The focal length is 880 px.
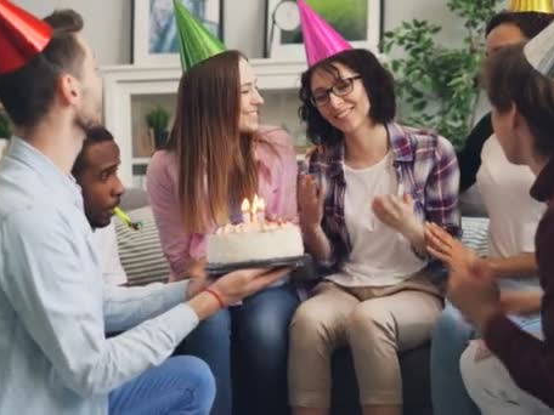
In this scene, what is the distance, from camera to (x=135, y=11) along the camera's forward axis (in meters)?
4.52

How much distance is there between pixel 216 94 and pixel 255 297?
593 millimetres

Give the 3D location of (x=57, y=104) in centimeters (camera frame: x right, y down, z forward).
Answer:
(-38, -18, 154)

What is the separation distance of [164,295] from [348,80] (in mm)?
832

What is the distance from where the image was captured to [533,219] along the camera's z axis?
83.2 inches

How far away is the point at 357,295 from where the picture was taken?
95.0 inches

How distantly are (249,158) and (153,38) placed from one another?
2.18 m

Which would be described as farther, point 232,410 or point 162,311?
point 232,410

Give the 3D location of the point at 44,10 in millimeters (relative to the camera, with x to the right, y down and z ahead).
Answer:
(-1246, -1058, 4744)

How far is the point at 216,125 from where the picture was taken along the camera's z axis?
8.25 feet

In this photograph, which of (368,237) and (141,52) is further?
(141,52)

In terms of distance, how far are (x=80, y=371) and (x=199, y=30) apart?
158 cm

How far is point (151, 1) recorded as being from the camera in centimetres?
452

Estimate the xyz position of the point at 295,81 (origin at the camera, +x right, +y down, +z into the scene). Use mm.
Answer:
(91, -606, 4253)

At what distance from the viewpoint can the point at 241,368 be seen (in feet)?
7.76

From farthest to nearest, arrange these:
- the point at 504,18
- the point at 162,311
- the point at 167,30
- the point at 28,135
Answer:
the point at 167,30
the point at 504,18
the point at 162,311
the point at 28,135

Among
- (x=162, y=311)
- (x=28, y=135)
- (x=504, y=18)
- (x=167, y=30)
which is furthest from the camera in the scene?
(x=167, y=30)

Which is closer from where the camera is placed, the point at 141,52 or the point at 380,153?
the point at 380,153

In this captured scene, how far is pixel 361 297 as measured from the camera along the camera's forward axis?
2402 millimetres

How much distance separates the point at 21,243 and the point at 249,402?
3.64 feet

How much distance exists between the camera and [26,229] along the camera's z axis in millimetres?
1394

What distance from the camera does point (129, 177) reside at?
4462 millimetres

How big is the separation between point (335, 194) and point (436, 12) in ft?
6.45
